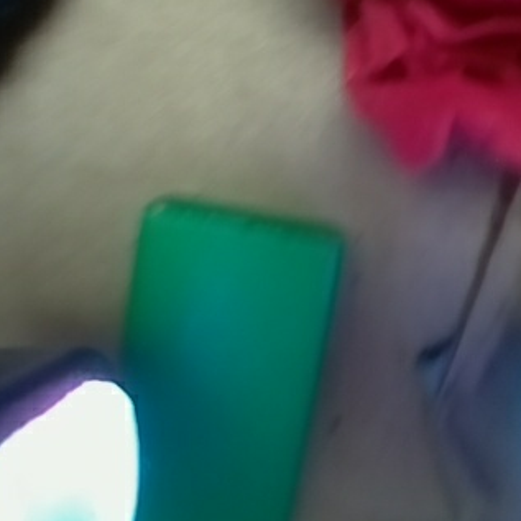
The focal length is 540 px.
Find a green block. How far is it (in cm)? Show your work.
Position in the image: (234, 295)
Edges: (130, 383), (311, 414)
Apparent size = √((311 - 130)² + (414 - 383)²) = 184 px
True size ≈ 2.8 cm
Distance = focal length × true size / apparent size = 540 × 2.8 / 184 = 8.2 cm
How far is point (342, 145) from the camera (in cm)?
8.9
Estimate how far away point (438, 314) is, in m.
0.090
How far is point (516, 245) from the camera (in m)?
0.089
